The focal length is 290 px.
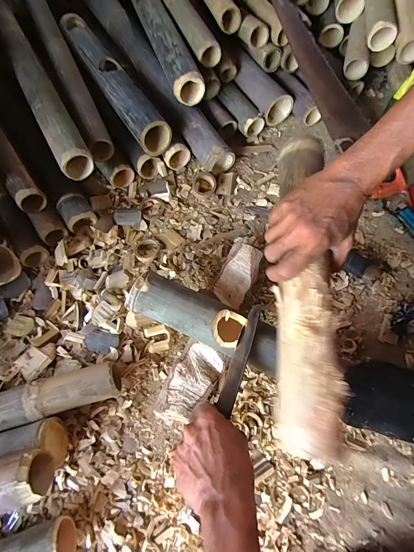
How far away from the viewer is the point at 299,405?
296mm

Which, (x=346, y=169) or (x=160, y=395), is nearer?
(x=346, y=169)

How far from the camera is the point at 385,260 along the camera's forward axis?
0.587 metres

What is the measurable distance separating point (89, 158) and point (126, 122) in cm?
13.5

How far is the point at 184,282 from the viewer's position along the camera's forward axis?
590mm

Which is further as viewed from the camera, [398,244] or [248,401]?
[398,244]

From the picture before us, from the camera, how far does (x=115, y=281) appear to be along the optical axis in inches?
22.92

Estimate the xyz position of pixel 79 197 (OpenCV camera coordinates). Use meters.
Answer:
(-0.273, -0.169, 0.626)

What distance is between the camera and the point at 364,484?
45.5 centimetres

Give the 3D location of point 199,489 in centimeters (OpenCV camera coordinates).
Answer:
(-0.8, 23.4, 32.0)

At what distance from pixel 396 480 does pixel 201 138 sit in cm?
71.4

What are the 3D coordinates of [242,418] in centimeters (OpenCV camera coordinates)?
(6.0, 23.8, 48.9)

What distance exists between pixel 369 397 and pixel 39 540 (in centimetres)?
49.4

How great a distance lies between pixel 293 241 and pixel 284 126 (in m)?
0.516

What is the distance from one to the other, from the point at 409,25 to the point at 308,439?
2.733 feet

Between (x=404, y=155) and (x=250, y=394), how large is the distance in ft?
1.339

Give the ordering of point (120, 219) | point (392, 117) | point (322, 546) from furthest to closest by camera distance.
point (120, 219)
point (322, 546)
point (392, 117)

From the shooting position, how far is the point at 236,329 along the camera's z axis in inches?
17.91

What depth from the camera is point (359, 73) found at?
66.9 cm

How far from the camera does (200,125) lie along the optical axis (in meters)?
0.641

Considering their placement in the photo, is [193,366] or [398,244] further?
[398,244]

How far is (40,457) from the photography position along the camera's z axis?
387 millimetres

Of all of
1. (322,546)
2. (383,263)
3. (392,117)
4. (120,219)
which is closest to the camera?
(392,117)
